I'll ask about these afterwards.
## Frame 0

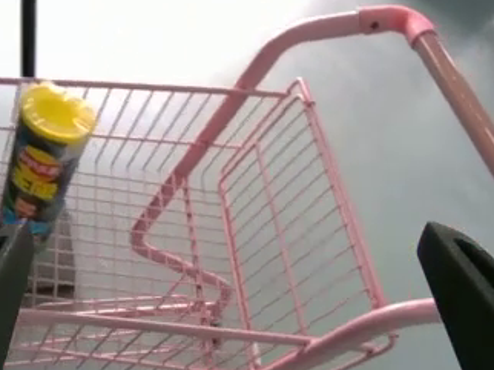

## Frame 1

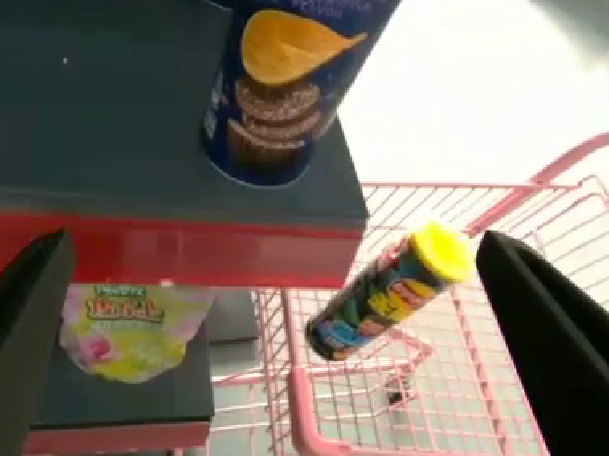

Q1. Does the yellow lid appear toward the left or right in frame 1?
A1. Right

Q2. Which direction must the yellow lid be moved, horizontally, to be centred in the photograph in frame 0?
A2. Right

